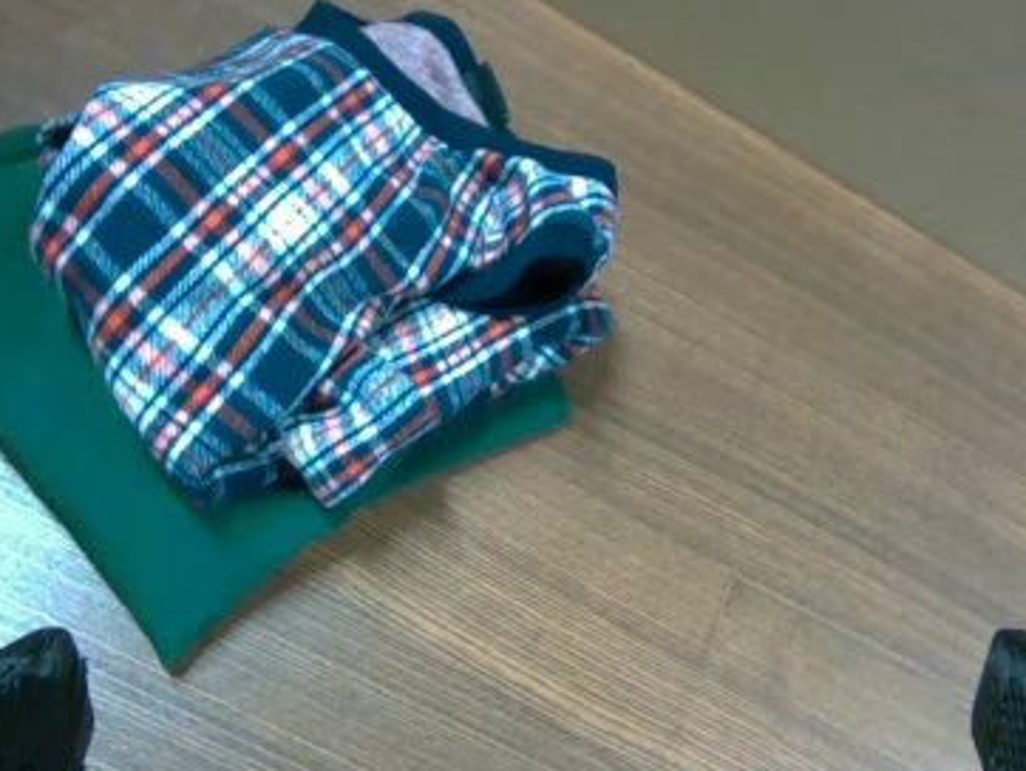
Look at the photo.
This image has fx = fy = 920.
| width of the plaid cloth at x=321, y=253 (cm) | 19 |
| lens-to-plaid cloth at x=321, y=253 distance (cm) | 35 |
